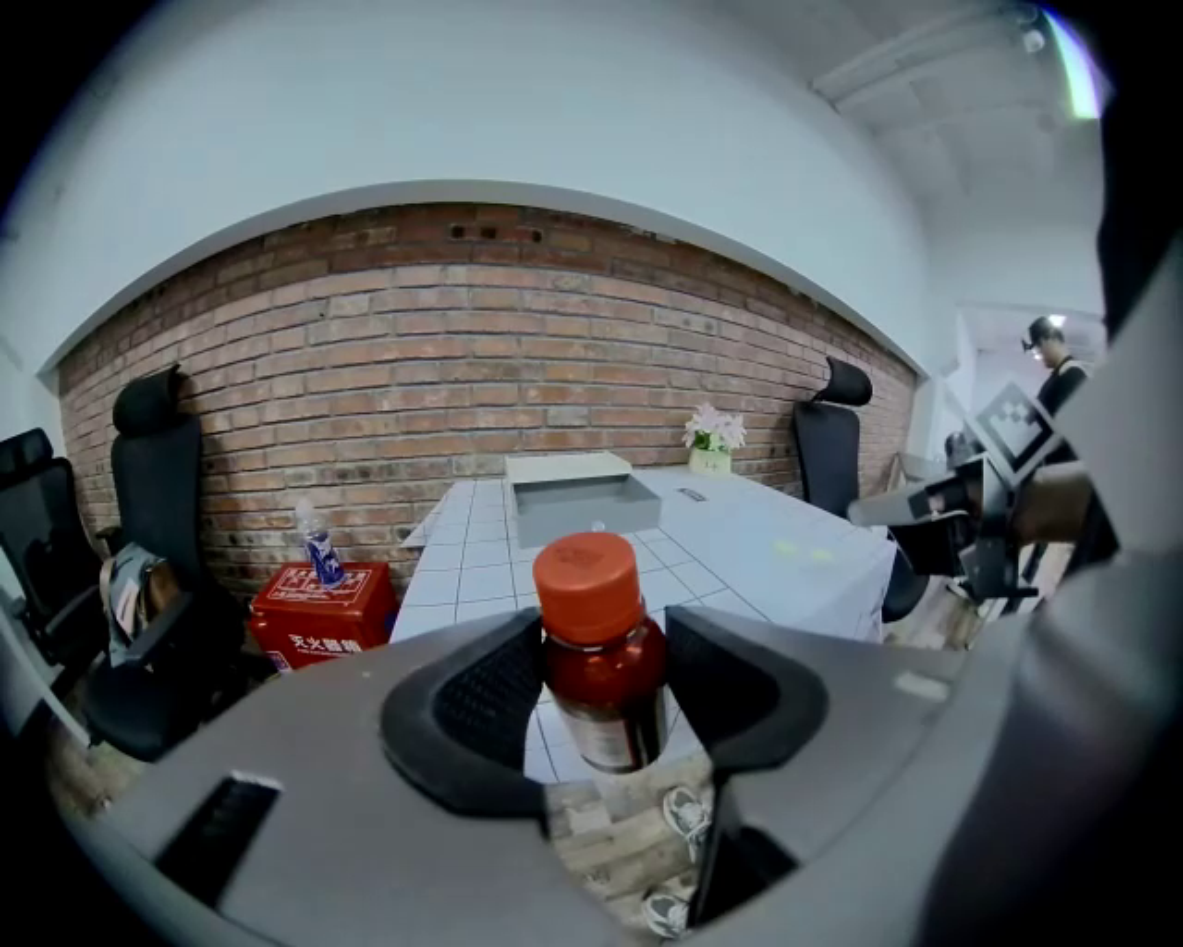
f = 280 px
A grasp on the red cap at pixel <585, 578> requires a jaw opening of about 3.2 centimeters.
The range from the camera to the grey box at pixel <614, 507> is 43.1 centimeters.
